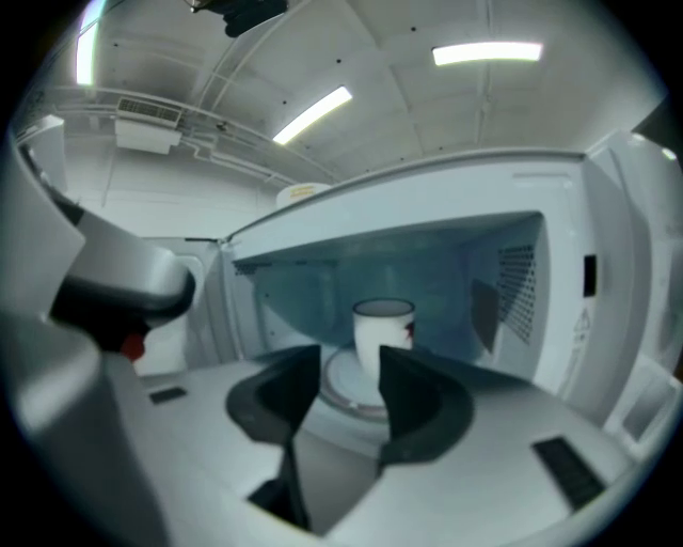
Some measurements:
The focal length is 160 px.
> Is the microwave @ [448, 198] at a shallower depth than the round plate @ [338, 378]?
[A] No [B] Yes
B
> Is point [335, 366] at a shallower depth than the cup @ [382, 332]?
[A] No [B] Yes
A
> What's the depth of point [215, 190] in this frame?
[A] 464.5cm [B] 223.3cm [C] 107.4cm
B
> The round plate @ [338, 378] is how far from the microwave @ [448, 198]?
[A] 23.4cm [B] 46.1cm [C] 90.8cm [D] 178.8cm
A
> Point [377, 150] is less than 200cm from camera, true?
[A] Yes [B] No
B
